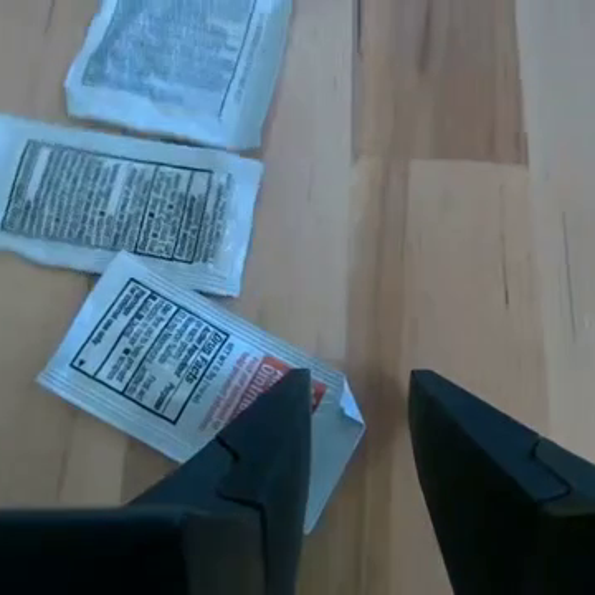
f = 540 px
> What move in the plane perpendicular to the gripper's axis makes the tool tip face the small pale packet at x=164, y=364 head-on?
left: 1.6 in / up: 0.2 in
